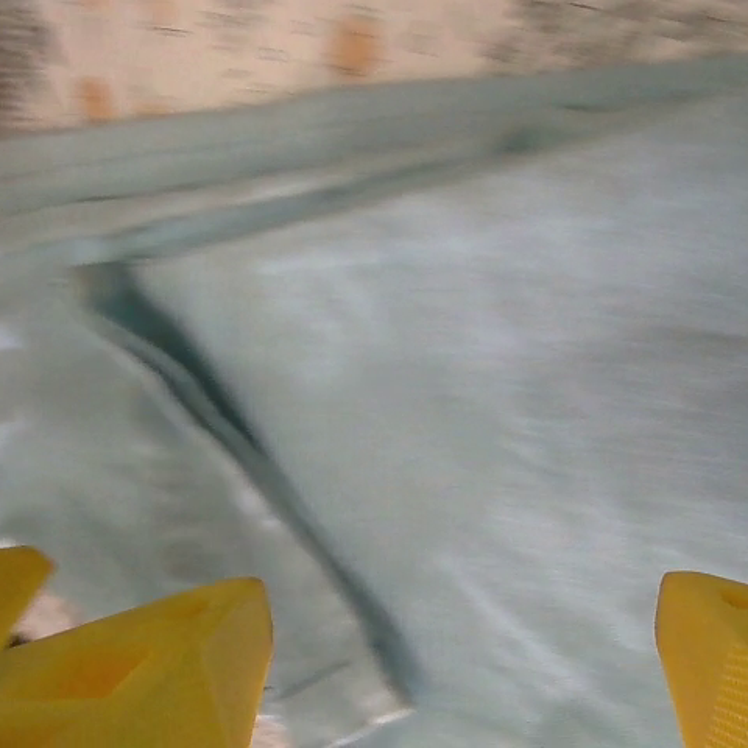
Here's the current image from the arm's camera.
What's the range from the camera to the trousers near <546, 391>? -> roughly 19.0cm
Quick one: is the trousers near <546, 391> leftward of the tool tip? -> no
